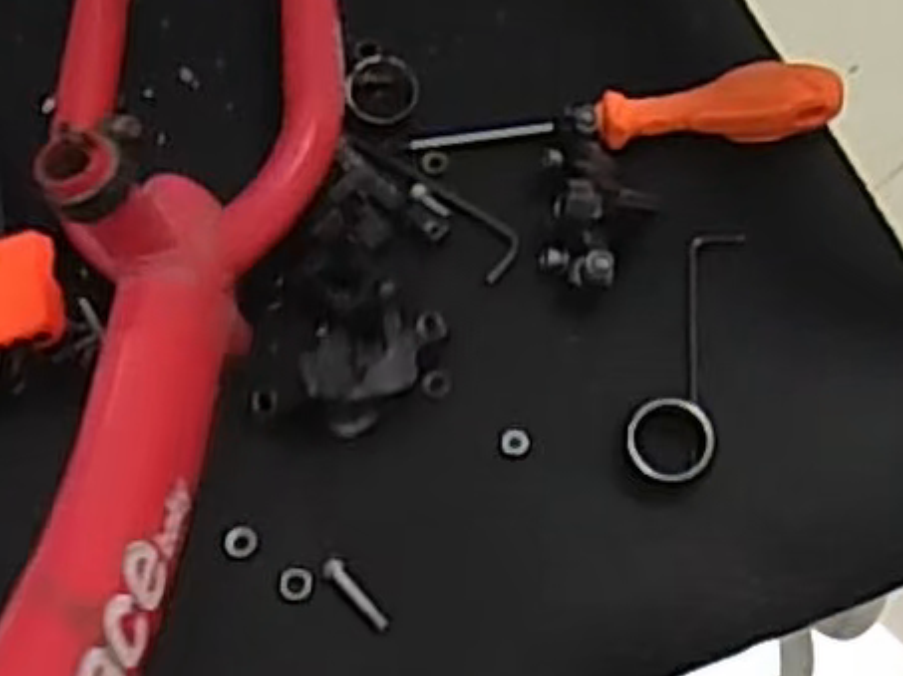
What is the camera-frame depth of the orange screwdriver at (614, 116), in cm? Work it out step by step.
Edges: (411, 140), (830, 124)
Real size parallel to the image plane ≈ 18.4 cm
Size in pixels = √((830 - 411)² + (140 - 124)²) = 419 px
Focal length ≈ 1320 px
Distance from the camera = focal length · real size / size in pixels = 1320 · 18.4 / 419 = 58.0 cm
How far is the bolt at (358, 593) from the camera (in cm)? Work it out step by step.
Edges: (326, 561), (387, 629)
Real size parallel to the image plane ≈ 3.5 cm
Size in pixels = √((387 - 326)² + (629 - 561)²) = 91 px
Distance from the camera = focal length · real size / size in pixels = 1320 · 3.5 / 91 = 50.8 cm
